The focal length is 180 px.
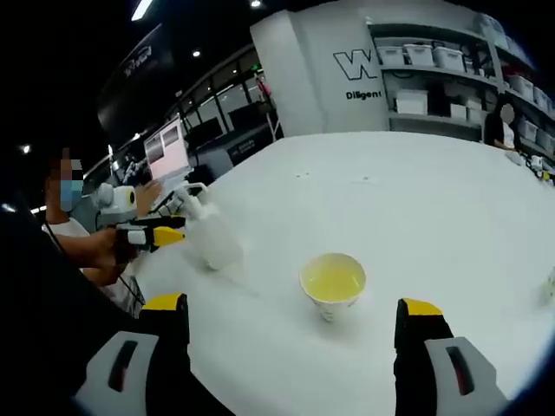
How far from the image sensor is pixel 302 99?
7.751 feet

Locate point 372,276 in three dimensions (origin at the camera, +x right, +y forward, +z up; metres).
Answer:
(0.141, 0.258, -0.100)

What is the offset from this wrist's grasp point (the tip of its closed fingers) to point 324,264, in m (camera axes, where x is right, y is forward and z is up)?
(0.039, 0.089, -0.007)

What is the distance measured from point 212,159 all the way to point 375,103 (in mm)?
2529

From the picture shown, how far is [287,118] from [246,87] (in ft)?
4.065

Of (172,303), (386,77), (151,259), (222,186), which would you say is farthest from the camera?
(386,77)

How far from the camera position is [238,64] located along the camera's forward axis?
259.5 cm

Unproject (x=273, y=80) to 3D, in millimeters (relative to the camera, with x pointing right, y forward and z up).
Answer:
(-165, 2296, 2095)

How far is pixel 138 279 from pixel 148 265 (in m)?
0.061

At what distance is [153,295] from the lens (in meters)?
0.342

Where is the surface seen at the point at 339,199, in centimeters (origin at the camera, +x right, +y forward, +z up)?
(14.1, 45.3, 3.8)

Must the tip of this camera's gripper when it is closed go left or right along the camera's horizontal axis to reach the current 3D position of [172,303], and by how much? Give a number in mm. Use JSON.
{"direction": "left", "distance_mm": 72}

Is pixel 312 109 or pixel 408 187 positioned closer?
pixel 408 187

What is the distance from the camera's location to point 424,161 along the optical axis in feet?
1.625

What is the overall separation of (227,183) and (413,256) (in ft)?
2.430

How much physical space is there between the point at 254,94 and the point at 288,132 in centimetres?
115.6

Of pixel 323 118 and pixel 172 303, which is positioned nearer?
pixel 172 303

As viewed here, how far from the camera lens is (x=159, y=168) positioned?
2.475 ft

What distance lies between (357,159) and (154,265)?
783 millimetres

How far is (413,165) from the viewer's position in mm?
492

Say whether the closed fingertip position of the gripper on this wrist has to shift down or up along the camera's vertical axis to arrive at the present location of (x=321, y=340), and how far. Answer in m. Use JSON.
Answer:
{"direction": "down", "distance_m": 0.115}

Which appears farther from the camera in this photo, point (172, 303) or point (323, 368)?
point (323, 368)

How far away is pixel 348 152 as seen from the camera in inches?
27.58

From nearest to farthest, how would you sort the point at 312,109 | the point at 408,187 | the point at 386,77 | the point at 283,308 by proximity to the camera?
the point at 283,308
the point at 408,187
the point at 386,77
the point at 312,109

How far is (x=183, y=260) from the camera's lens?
42.6cm

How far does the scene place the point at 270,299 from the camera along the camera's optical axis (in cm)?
28.1

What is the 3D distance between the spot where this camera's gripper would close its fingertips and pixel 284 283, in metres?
0.184
